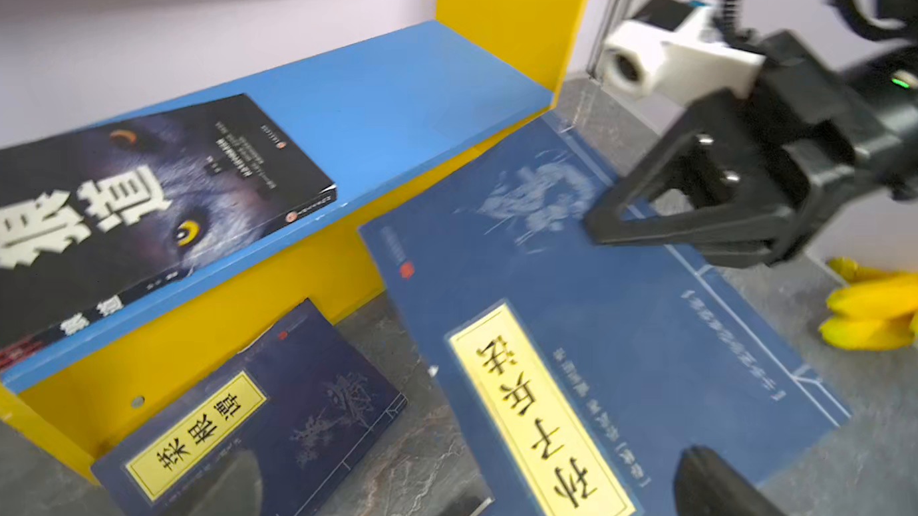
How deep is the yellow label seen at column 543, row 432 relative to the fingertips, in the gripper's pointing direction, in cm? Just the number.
6.6
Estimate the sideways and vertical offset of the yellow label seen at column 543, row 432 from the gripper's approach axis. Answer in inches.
right: 1.5, then down: 2.6
